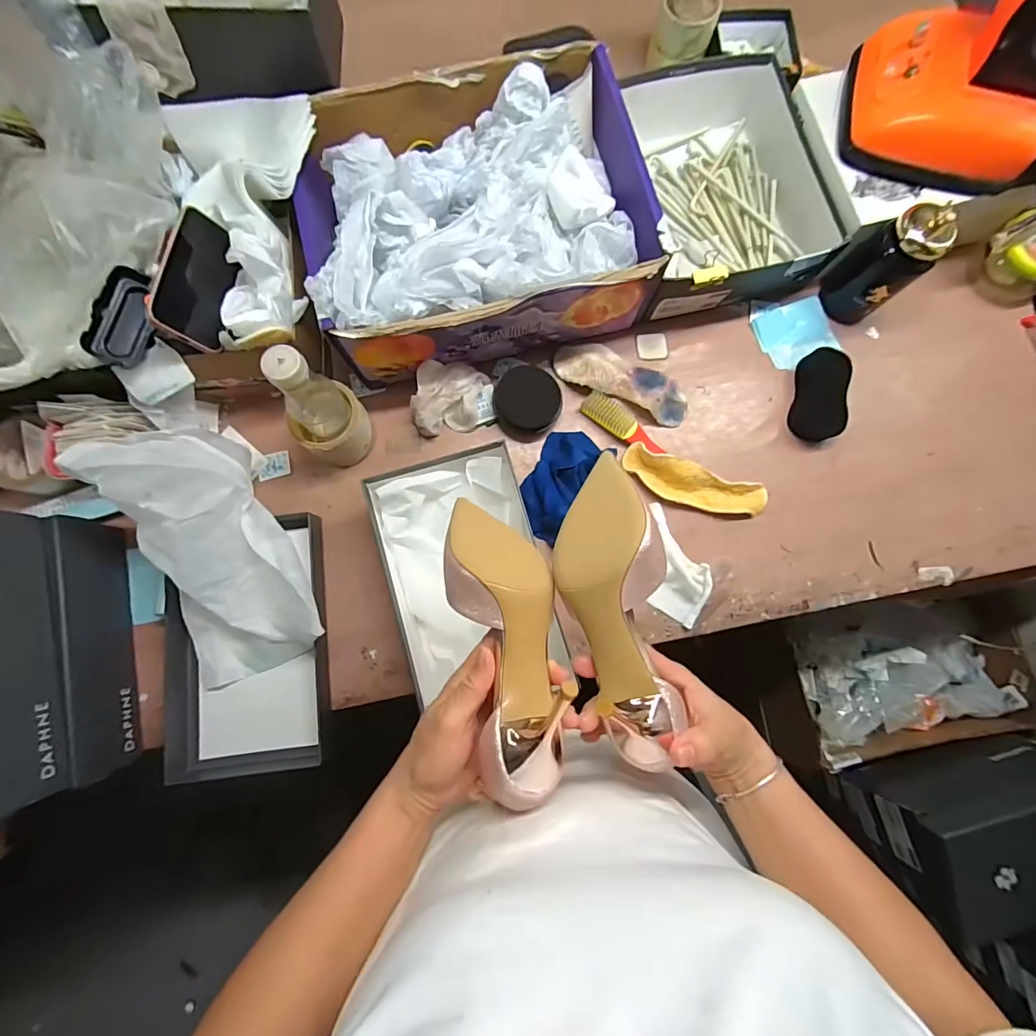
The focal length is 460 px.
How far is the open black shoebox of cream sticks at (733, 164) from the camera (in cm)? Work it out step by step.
Edges: (709, 58), (752, 304)
Physical size ≈ 35.2 cm
Size in the image = √((752 − 709)² + (304 − 58)²) = 250 px
Distance from the camera = focal length × physical size / size in the image = 460 × 35.2 / 250 = 64.8 cm
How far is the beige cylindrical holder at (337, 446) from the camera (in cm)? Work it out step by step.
Edges: (332, 382), (374, 439)
Physical size ≈ 9.1 cm
Size in the image = √((374 − 332)² + (439 − 382)²) = 71 px
Distance from the camera = focal length × physical size / size in the image = 460 × 9.1 / 71 = 59.0 cm
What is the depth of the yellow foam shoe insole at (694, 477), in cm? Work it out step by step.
Edges: (621, 460), (764, 508)
Physical size ≈ 20.0 cm
Size in the image = √((764 − 621)² + (508 − 460)²) = 151 px
Distance from the camera = focal length × physical size / size in the image = 460 × 20.0 / 151 = 60.9 cm
